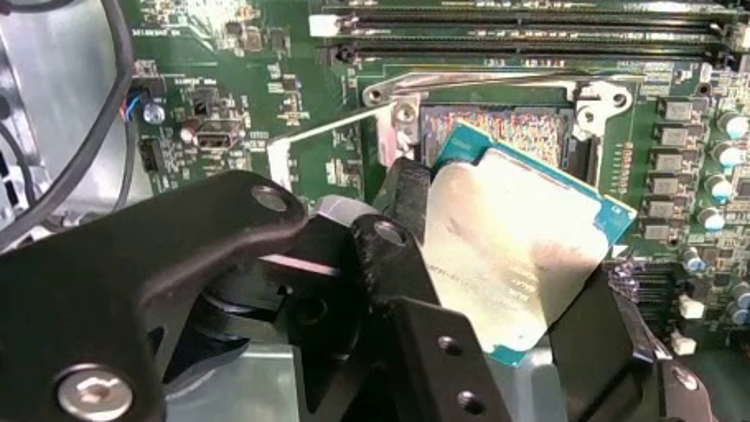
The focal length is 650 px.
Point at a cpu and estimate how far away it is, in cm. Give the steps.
Pixel: (513, 261)
Endpoints: (426, 210), (579, 291)
Size in the image = √((579 − 426)² + (291 − 210)²) = 173 px
Physical size ≈ 4.0 cm
Depth = focal length × physical size / size in the image = 650 × 4.0 / 173 = 15.0 cm
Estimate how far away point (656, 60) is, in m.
0.241
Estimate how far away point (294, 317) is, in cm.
11.3
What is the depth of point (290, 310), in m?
0.113
